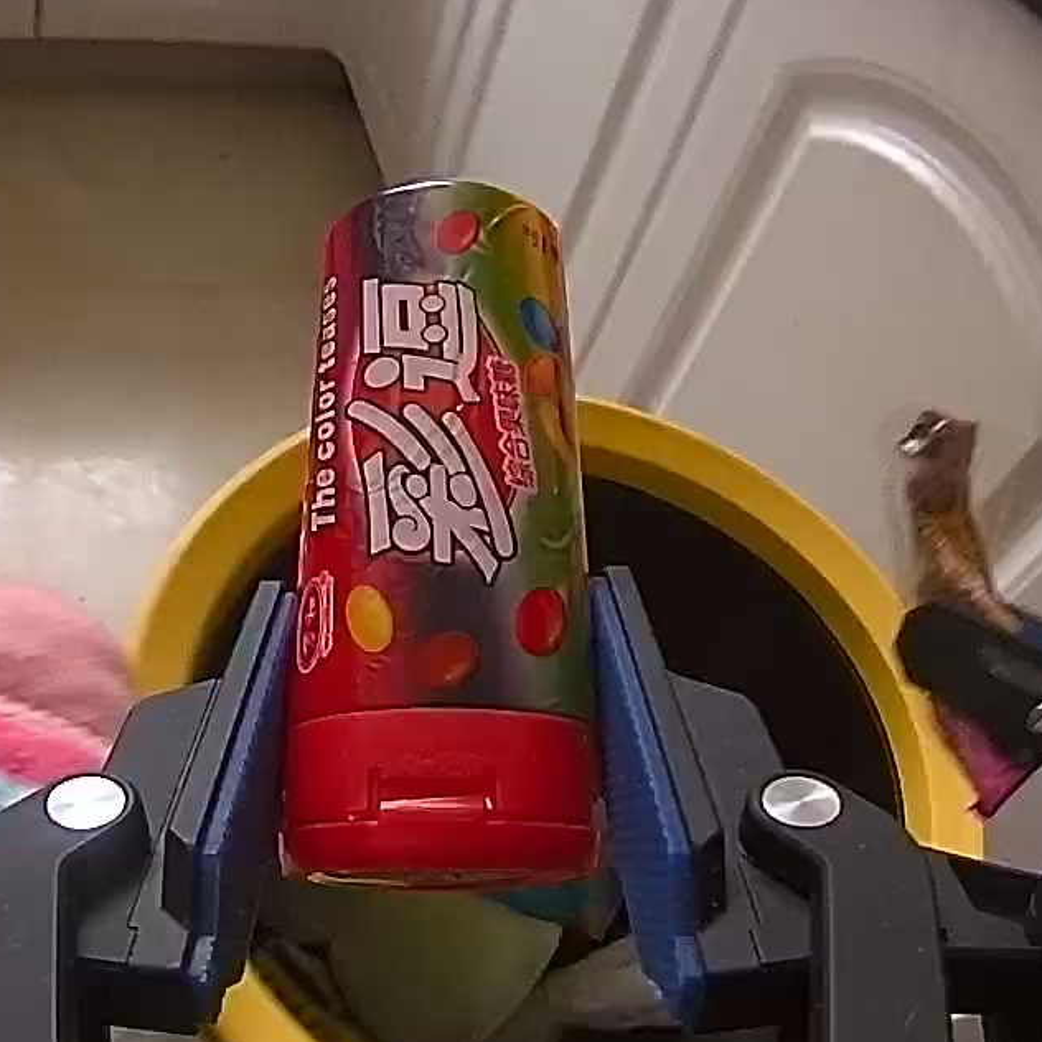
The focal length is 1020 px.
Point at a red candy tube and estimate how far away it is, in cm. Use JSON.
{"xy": [444, 666], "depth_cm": 10.0}
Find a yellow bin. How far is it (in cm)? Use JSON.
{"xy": [663, 480], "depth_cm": 36.6}
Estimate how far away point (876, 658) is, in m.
0.325
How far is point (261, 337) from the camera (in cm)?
111.3
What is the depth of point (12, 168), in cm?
122.0
